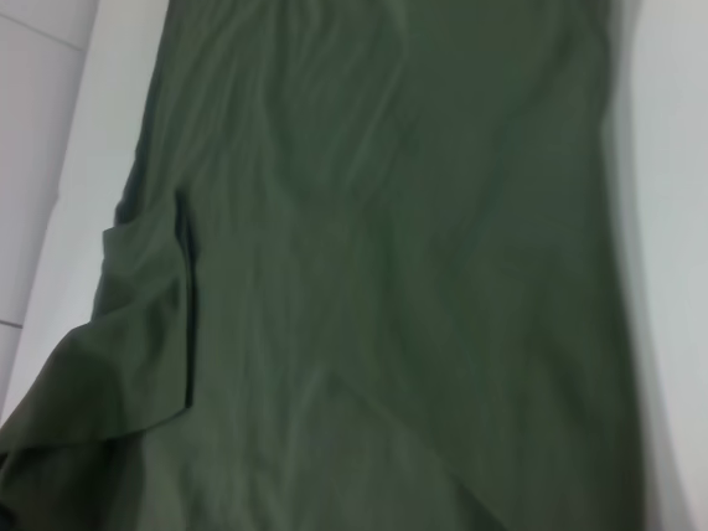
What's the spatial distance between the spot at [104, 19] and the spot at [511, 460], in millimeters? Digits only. 896
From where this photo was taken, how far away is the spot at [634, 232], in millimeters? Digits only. 251
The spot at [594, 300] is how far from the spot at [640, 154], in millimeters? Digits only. 52
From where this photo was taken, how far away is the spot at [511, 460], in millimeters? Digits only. 254
